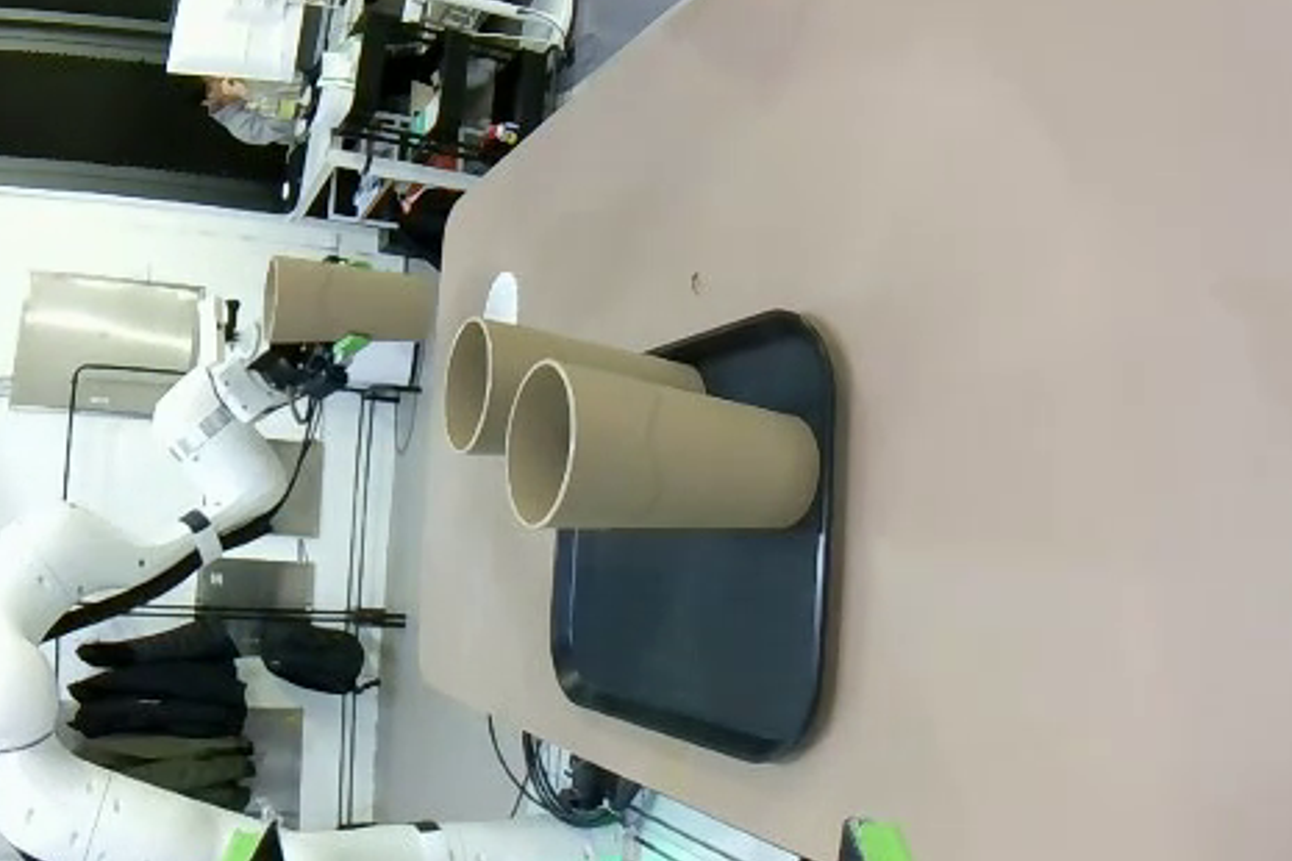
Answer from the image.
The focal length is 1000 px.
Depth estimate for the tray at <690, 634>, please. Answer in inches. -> Depth: 25.9 in.
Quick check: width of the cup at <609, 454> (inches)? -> About 2.8 in.
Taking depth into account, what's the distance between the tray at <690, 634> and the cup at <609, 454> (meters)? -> About 0.215 m, straight-line.
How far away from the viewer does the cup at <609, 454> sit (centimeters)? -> Close to 47.9 cm.
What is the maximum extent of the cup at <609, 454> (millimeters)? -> Estimated 170 mm.
